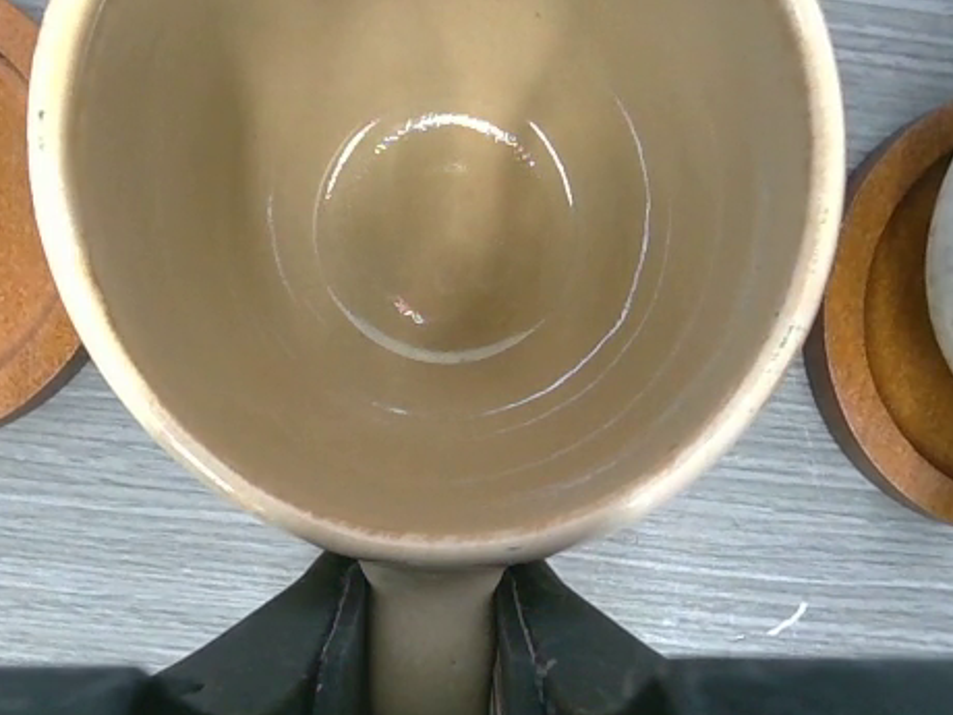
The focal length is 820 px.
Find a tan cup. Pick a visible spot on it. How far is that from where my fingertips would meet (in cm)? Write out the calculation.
Where the fingertips would meet: pixel (432, 534), depth ~ 14.9 cm
Tan cup: pixel (440, 229), depth ~ 15.1 cm
Ahead = object depth - fingertip depth = 15.1 - 14.9 = 0.2 cm
Right of the fingertips ~ 0.1 cm
Down from the fingertips ~ -5.6 cm
Straight-line distance = sqrt(ahead**2 + right**2 + down**2) = sqrt(0.2**2 + 0.1**2 + (-5.6)**2) = 5.6 cm
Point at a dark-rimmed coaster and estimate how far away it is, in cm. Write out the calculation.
Position in the image: (896, 407)
Opposite edges: (897, 133), (931, 515)
Size in pixels = sqrt((931 - 897)**2 + (515 - 133)**2) = 384 px
Physical size ~ 8.9 cm
Distance from the camera = focal length * physical size / size in pixels = 820 * 8.9 / 384 = 19.0 cm
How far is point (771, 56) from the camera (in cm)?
9.4
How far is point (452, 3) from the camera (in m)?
0.123
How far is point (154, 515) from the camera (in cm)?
19.7
